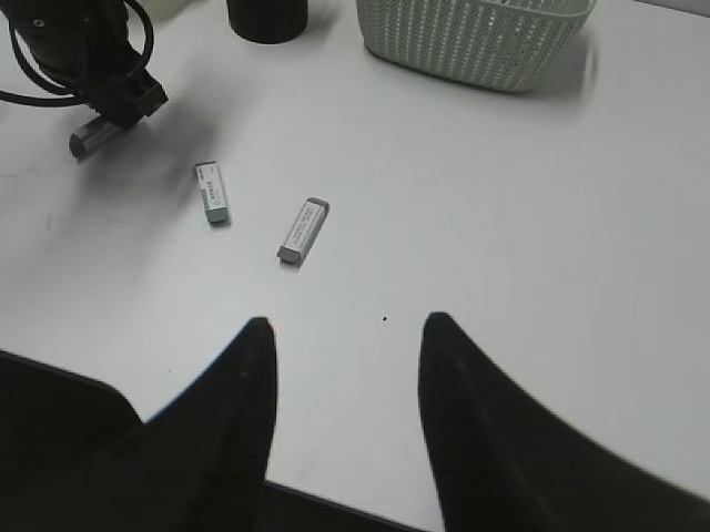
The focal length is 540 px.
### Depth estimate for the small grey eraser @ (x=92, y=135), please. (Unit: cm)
40.3cm

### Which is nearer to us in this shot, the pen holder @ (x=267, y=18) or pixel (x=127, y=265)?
pixel (x=127, y=265)

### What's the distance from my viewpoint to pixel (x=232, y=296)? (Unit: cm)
35.9cm

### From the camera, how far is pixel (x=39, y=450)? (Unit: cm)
29.8cm

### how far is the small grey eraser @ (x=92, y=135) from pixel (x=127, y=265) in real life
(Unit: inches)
4.3in

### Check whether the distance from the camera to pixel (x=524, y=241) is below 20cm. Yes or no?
no

